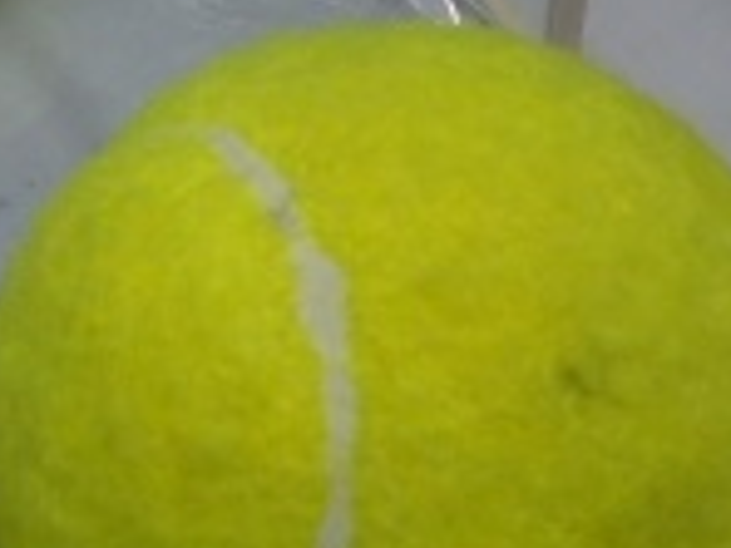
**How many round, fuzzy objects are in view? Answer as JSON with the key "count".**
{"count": 1}

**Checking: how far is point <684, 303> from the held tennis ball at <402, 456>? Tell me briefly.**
About 2.1 cm, straight-line.

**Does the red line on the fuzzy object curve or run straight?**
The line curves, but it is a whitish grey rather than red.

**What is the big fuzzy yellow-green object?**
a tennis ball

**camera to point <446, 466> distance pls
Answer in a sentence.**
It's roughly 6.2 cm from the lens.

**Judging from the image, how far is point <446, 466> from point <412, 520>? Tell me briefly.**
Straight line: 0.4 cm.

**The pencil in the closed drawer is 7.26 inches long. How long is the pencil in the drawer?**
The pencil in the drawer is 7.26 inches long.

